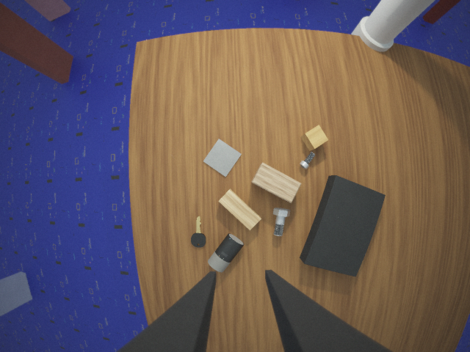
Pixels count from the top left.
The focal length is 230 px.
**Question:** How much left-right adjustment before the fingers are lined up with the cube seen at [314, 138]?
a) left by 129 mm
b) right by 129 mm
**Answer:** b

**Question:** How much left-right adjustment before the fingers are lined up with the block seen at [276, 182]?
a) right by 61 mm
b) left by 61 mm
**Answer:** a

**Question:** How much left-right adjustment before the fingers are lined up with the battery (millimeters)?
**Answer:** Left by 18 mm

